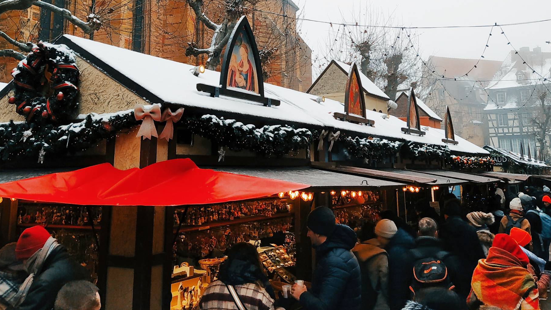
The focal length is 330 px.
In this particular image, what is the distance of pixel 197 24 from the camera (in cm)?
1817

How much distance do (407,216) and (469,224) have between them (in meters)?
6.79

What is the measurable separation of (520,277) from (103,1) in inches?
598

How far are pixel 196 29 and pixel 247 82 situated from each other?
45.7 ft

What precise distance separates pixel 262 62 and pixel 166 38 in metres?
7.41

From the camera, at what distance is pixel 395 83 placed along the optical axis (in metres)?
23.8

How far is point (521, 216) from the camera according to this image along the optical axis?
252 inches

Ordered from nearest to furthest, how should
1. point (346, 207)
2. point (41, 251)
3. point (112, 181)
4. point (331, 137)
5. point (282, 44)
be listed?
point (41, 251)
point (112, 181)
point (331, 137)
point (346, 207)
point (282, 44)

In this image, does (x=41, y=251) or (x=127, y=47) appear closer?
(x=41, y=251)

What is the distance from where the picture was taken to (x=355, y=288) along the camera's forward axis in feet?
10.4

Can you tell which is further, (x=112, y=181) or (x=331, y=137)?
(x=331, y=137)

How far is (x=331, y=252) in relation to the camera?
3.19m

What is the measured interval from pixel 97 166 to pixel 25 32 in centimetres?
1408

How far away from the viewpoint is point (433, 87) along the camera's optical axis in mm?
43022

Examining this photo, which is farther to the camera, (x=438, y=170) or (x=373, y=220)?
(x=438, y=170)

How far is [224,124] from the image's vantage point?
173 inches

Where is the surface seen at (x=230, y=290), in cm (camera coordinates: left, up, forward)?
(38, -114, 277)

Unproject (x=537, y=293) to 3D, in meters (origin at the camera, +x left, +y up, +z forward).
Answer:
(-2.41, -1.28, 2.98)

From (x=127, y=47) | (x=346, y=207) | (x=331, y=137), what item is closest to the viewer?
(x=331, y=137)

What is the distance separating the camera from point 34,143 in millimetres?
4726

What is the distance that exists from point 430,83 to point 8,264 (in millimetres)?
34525

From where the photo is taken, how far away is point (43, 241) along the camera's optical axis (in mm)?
3133

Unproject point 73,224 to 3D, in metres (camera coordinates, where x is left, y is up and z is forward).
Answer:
(3.27, -1.13, 5.35)
